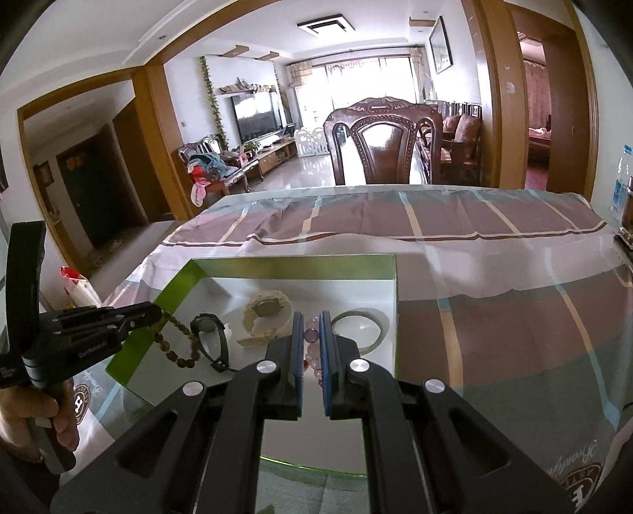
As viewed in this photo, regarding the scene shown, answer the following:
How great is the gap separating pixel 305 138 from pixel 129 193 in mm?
3472

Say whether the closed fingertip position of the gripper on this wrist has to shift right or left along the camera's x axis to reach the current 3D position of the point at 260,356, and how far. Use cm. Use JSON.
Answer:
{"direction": "left", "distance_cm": 5.9}

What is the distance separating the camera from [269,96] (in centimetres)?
433.5

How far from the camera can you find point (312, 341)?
0.12m

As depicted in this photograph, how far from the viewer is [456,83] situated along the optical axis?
2255 millimetres

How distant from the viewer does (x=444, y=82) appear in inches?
108.96

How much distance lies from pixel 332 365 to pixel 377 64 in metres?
6.02

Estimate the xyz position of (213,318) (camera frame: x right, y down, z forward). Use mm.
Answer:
(-124, 75, 279)

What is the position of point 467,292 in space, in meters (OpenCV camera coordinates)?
(0.193, 0.044, 0.260)

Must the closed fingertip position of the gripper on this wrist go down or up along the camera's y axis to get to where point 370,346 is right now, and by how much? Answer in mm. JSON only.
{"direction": "down", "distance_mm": 55}

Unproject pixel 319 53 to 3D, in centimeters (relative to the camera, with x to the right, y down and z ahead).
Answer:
(14.0, -468.8, 415.6)

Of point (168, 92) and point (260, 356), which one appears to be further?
point (168, 92)

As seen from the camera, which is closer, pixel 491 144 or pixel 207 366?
pixel 207 366

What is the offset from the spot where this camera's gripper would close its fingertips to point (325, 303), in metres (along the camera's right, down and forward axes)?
(0.013, 0.019, 0.160)

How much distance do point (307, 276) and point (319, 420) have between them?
0.16 meters

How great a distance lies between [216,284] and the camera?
333 millimetres

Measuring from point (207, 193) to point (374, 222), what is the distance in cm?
290.1

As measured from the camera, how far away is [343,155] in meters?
0.89

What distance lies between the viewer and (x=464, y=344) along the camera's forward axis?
8.17 inches

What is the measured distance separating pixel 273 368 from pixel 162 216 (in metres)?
4.14

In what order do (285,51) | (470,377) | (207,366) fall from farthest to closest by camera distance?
(285,51)
(207,366)
(470,377)

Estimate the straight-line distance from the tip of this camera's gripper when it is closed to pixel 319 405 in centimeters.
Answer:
11.7

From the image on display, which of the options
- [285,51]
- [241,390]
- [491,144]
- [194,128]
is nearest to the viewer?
[241,390]

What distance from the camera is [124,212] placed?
3462mm

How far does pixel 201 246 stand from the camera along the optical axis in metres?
0.51

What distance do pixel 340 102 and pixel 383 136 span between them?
510.2 cm

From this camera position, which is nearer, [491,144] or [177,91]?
[491,144]
